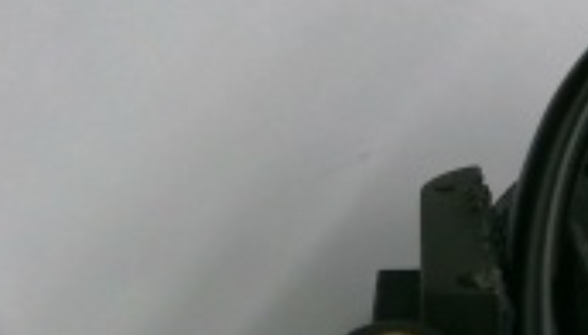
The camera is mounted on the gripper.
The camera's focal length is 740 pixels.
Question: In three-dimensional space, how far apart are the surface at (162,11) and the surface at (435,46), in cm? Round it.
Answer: Approximately 8 centimetres

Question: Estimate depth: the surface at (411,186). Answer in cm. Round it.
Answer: Approximately 20 centimetres

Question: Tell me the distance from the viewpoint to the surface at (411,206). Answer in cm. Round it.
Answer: Approximately 20 centimetres

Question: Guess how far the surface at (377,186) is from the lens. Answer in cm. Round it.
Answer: Approximately 20 centimetres

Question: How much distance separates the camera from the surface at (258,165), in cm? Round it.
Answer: Approximately 20 centimetres

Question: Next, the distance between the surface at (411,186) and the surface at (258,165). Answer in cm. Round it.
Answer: Approximately 4 centimetres

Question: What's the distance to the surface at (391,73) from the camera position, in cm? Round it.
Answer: Approximately 21 centimetres

